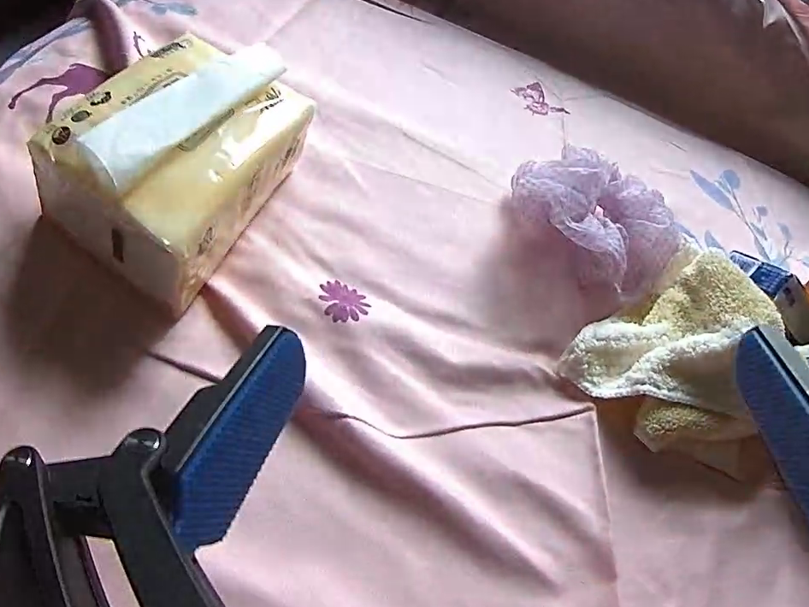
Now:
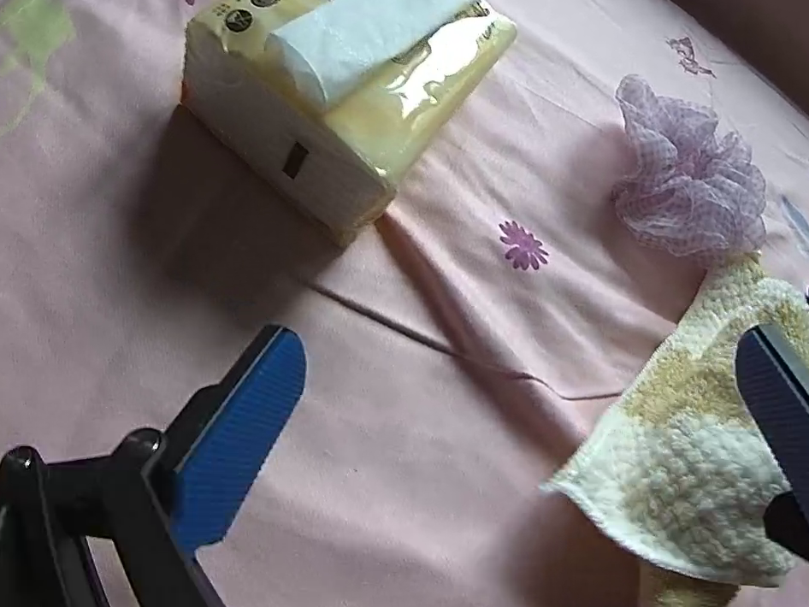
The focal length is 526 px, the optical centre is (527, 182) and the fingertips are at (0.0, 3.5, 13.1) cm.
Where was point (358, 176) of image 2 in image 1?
[155, 249]
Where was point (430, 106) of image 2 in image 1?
[214, 182]
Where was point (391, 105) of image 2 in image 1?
[177, 186]
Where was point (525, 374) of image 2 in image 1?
[341, 415]
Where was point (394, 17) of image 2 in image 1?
[178, 112]
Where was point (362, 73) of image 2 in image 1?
[145, 161]
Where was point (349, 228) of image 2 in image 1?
[175, 301]
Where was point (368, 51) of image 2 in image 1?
[150, 143]
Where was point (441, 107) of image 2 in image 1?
[228, 182]
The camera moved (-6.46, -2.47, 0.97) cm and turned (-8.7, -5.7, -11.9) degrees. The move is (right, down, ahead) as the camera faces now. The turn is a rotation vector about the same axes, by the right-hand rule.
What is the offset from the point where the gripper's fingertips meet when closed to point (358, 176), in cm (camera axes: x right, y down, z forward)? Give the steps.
In image 1: (155, 249)
Lens distortion: too large to triangulate
Depth ~ 15.2 cm
Right of the camera ~ -5.1 cm
Down from the camera ~ -0.2 cm
Offset = (right, down, depth) - fingertips = (-5.1, -0.2, 15.2) - (0.0, 3.5, 13.1) = (-5.1, -3.7, 2.1) cm
Between the fingers? no
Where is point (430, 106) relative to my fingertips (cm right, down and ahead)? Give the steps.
In image 1: (214, 182)
Lens distortion: too large to triangulate
Depth ~ 17.3 cm
Right of the camera = (x - centre x) * depth / focal length = (430 - 527) * 17.3 / 526 = -3.2 cm
Down from the camera = (y - centre y) * depth / focal length = (106 - 182) * 17.3 / 526 = -2.5 cm
Offset = (right, down, depth) - fingertips = (-3.2, -2.5, 17.3) - (0.0, 3.5, 13.1) = (-3.2, -6.0, 4.2) cm
Between the fingers? no
